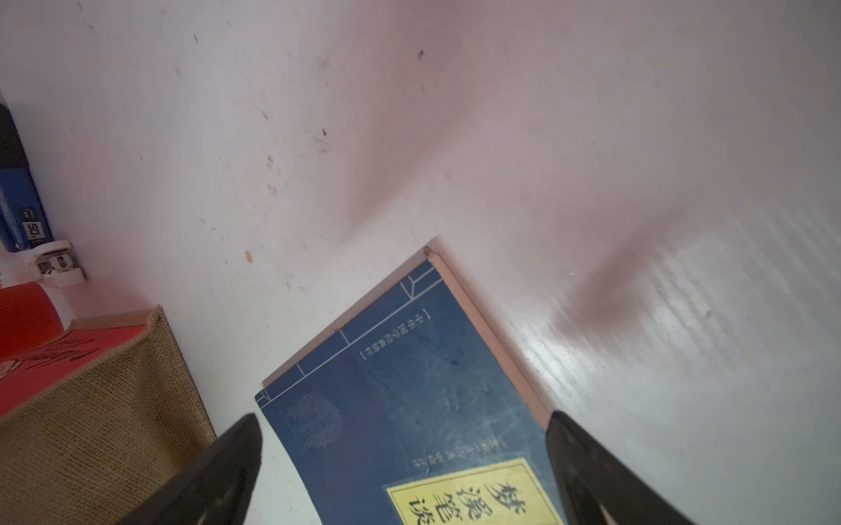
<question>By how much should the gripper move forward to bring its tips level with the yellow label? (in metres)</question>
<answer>0.022</answer>
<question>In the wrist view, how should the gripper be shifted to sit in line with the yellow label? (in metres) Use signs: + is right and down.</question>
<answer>(+0.046, +0.076)</answer>
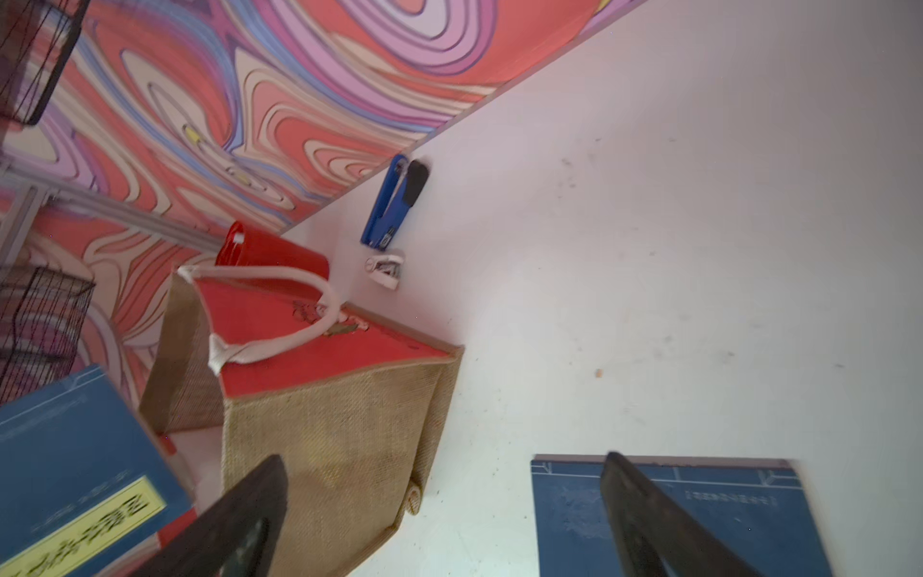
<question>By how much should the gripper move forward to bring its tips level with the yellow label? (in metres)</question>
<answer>0.058</answer>
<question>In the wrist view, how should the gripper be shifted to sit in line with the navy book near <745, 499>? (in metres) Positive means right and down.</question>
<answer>(+0.214, +0.142)</answer>
